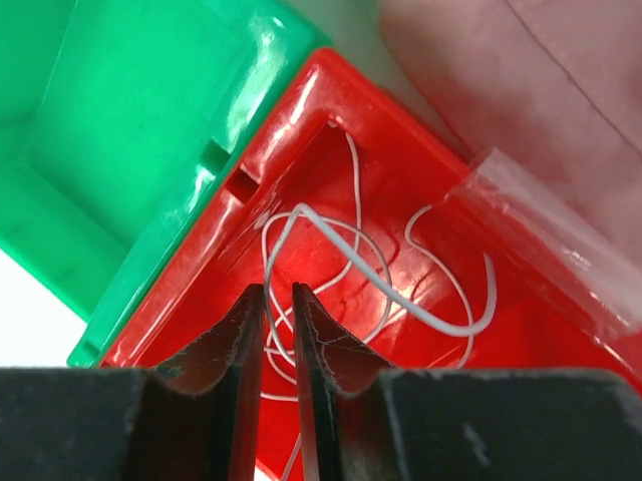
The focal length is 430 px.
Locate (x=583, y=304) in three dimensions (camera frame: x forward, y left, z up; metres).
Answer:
(0.092, -0.052, -0.013)

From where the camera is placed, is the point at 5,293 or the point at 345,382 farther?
the point at 5,293

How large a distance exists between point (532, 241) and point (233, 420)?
2.58 inches

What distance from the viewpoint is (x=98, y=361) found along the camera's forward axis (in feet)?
0.463

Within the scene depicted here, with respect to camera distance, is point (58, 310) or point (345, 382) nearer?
point (345, 382)

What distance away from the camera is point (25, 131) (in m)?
0.194

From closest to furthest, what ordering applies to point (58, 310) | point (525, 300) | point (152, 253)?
point (152, 253), point (525, 300), point (58, 310)

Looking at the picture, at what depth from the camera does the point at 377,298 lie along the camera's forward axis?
190 millimetres

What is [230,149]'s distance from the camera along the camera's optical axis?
0.099 metres

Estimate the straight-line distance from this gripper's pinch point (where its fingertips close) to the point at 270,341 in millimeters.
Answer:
74

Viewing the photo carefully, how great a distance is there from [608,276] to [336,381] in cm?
5.8

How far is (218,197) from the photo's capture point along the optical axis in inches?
4.08

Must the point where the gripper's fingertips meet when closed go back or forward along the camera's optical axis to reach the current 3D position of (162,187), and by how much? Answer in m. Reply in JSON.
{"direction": "forward", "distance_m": 0.049}

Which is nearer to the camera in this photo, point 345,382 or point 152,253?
point 345,382

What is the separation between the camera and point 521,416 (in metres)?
0.033

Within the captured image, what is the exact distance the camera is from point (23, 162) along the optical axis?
0.204 metres

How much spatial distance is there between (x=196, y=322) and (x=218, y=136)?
12.5 cm

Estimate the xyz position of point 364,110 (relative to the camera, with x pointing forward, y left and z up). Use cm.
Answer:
(8.8, -0.8, 2.6)

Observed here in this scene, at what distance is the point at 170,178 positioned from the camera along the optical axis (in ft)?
0.639

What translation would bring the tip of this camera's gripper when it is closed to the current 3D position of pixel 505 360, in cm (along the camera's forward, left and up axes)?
(1.7, -8.3, -2.7)

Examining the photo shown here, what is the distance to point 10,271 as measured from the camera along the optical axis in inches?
10.11

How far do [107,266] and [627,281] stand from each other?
7.91 inches

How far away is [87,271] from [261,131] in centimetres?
14.6

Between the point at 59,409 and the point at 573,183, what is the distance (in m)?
0.135

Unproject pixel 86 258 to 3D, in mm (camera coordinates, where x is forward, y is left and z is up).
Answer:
(200, 114, -9)

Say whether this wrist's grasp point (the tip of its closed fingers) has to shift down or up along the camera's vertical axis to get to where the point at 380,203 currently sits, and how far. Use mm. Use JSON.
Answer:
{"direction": "up", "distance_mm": 32}

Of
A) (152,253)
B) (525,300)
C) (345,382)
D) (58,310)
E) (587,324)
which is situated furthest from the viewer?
(58,310)
